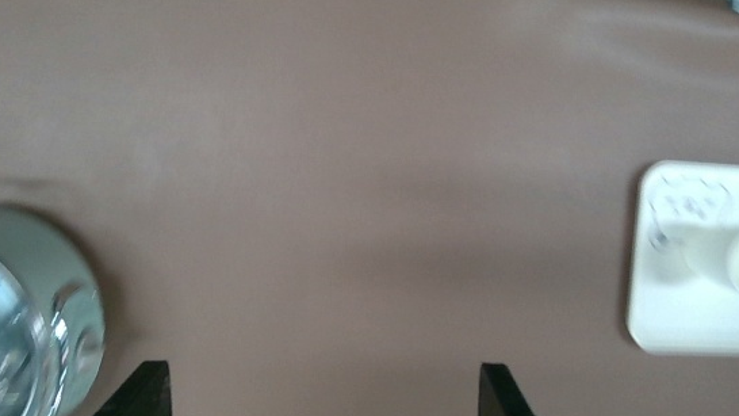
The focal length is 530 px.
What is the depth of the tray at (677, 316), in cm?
63.9
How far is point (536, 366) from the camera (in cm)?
61.5
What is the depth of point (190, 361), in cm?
57.7
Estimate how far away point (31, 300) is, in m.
0.431
